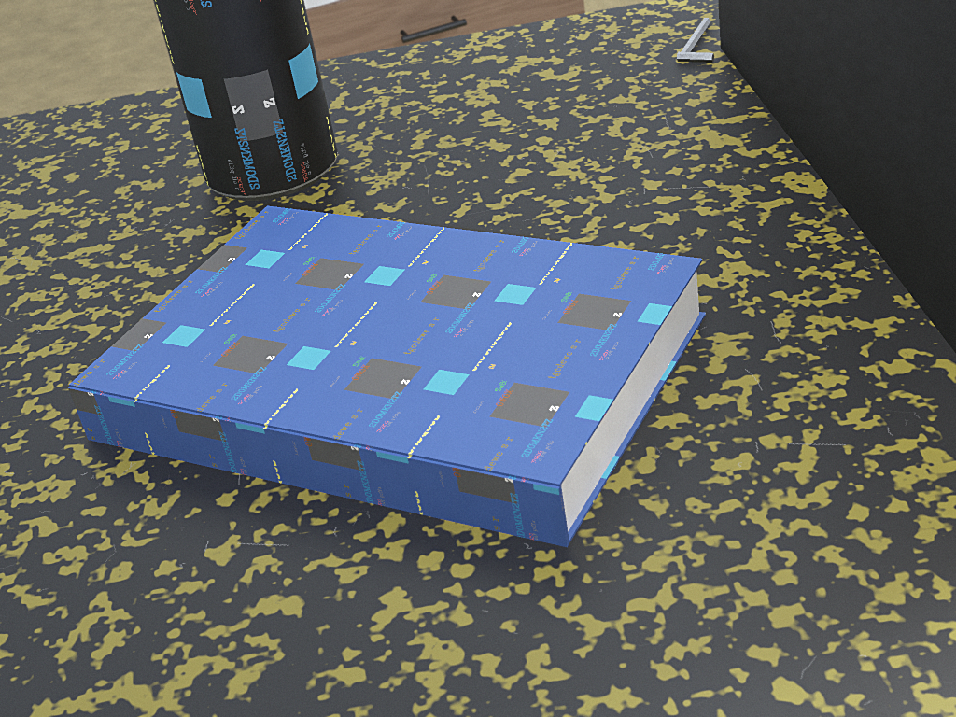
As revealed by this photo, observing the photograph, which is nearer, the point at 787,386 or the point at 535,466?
the point at 535,466

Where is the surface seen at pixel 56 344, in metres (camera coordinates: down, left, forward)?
(-0.006, 0.176, 0.586)

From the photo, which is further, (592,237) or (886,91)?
(592,237)

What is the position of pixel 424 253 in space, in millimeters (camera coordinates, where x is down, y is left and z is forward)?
(-41, 21, 553)

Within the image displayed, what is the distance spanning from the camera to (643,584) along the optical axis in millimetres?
423

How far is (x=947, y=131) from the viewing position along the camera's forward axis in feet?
1.51

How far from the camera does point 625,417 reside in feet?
1.56

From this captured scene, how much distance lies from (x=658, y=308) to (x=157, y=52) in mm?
2651

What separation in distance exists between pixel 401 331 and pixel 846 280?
0.568 feet

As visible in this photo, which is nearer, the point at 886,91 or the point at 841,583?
the point at 841,583

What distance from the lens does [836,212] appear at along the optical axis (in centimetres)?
58.2

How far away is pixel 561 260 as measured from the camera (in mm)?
534

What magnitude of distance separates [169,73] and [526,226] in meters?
2.40

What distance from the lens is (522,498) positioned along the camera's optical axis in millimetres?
437

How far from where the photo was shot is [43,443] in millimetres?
528

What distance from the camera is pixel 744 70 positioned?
27.38 inches

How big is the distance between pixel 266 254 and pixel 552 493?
19.7 centimetres
